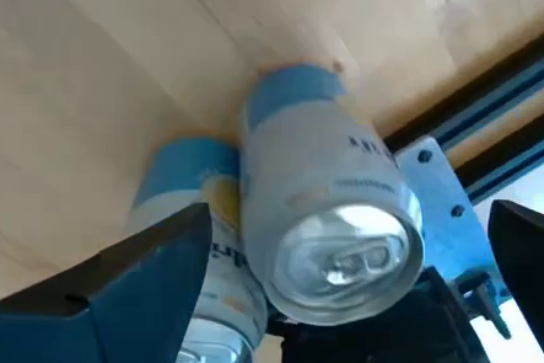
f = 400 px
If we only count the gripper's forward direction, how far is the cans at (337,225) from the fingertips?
1.5 cm.

